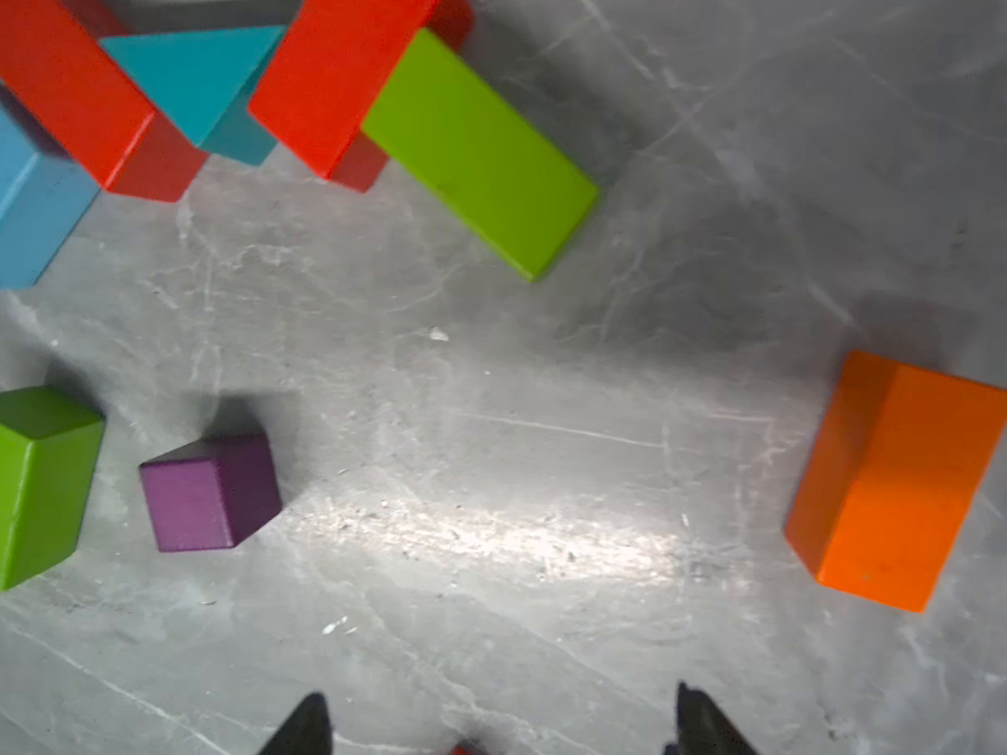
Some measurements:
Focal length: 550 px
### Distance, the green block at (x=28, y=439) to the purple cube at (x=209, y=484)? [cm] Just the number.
6.7

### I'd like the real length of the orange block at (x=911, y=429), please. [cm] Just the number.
5.9

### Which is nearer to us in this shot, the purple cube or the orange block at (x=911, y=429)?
orange block

